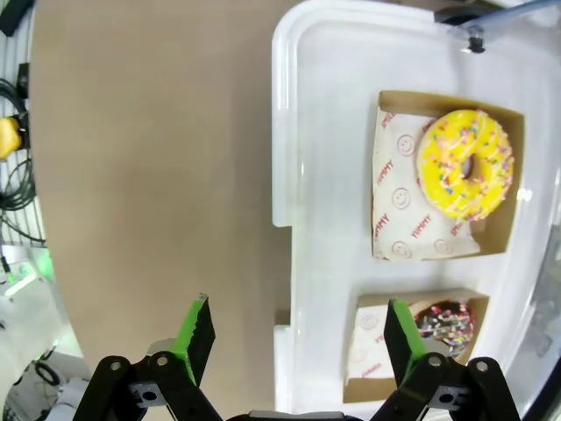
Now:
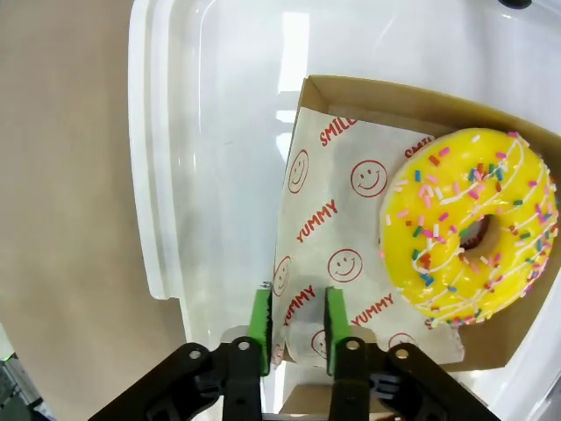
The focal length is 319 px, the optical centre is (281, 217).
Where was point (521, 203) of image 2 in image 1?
[488, 144]
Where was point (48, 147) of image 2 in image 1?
[169, 128]
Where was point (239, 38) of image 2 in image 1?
[333, 62]
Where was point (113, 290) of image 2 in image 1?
[220, 240]
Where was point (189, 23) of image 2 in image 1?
[304, 50]
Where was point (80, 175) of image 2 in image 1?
[202, 149]
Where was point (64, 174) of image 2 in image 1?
[185, 149]
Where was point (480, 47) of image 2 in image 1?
[458, 68]
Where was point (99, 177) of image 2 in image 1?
[221, 149]
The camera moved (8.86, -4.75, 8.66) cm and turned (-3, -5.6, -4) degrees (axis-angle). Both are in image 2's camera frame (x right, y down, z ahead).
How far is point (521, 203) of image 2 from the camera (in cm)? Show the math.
In image 1: (488, 144)
Lens distortion: too large to triangulate
Depth by eye ≈ 10.5 cm
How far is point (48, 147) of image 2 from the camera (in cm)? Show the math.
In image 1: (169, 128)
Lens distortion: too large to triangulate
Depth by eye ≈ 16.5 cm
